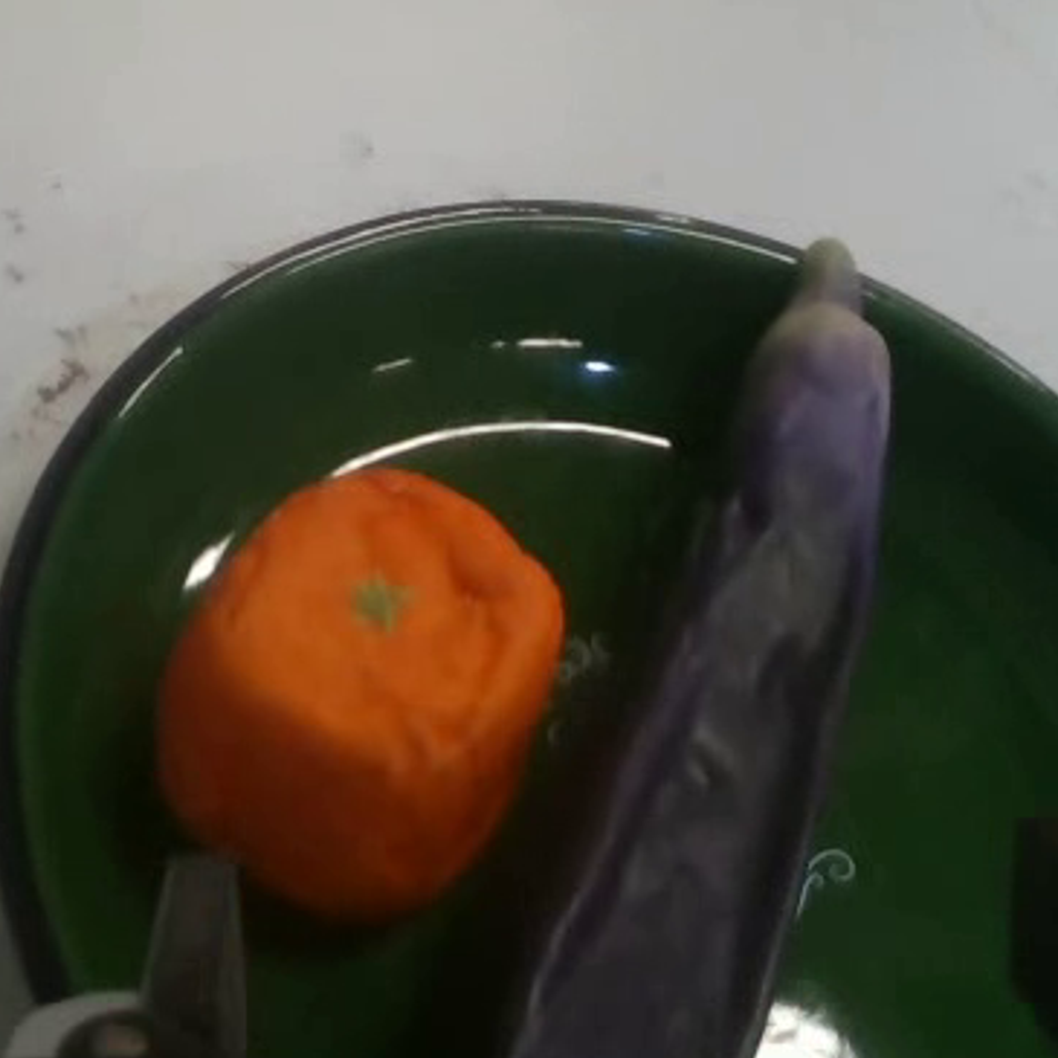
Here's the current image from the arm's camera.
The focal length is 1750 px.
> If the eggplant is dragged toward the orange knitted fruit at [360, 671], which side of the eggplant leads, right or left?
Left.
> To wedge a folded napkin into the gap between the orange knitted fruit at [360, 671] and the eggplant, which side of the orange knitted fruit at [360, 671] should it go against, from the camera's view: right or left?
Right.
